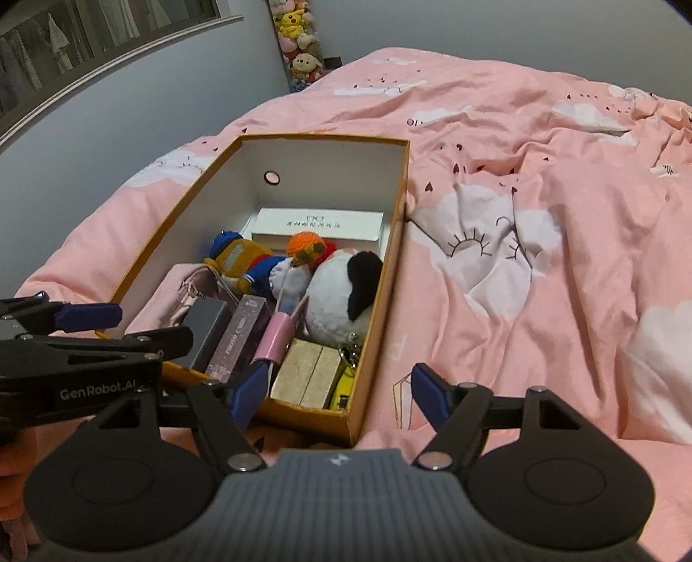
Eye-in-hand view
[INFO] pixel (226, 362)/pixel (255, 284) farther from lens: Pixel (255, 284)
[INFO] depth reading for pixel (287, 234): 38 cm
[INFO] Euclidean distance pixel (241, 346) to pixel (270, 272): 8 cm
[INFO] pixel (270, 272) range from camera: 31 cm
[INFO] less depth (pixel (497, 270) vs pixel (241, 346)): Pixel (241, 346)
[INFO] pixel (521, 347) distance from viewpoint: 26 cm
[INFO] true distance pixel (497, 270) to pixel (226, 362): 29 cm
